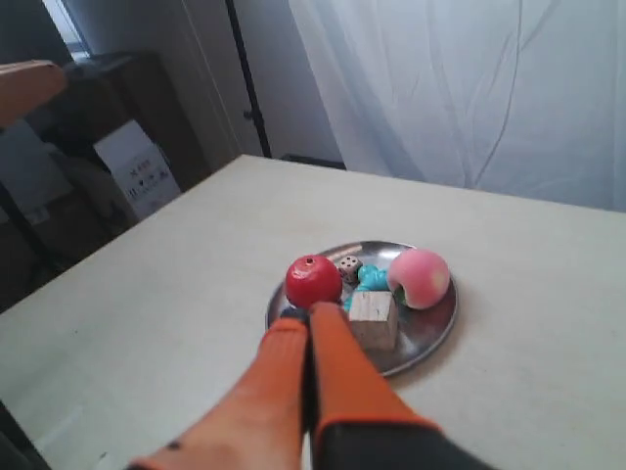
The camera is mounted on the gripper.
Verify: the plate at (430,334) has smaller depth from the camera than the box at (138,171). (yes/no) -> Yes.
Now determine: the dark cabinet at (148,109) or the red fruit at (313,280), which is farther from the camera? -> The dark cabinet.
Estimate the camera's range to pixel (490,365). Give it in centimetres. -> 54.5 cm.
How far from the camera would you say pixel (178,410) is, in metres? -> 0.606 m.
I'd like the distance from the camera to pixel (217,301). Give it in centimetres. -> 77.2 cm.
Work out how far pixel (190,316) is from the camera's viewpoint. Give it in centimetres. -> 75.6 cm.
